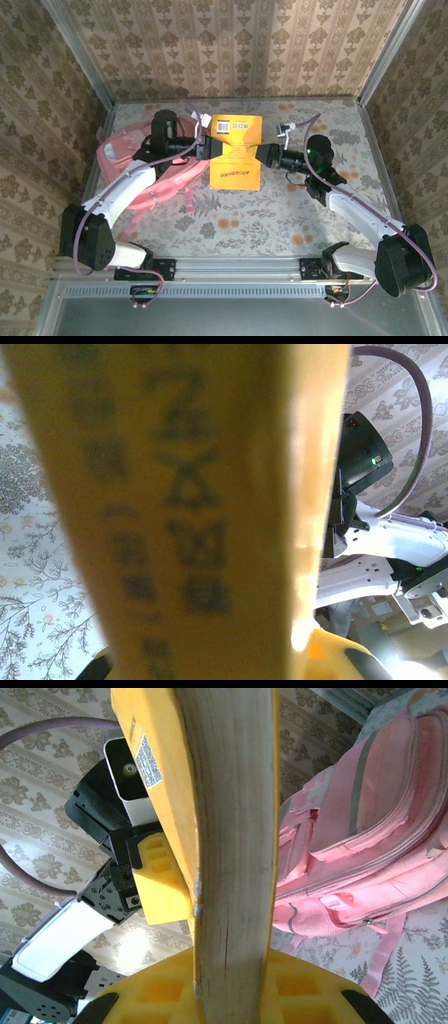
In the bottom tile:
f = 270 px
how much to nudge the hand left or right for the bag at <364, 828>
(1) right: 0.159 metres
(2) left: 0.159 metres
1
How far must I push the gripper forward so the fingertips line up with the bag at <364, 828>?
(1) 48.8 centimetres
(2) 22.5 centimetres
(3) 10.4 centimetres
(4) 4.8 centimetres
2
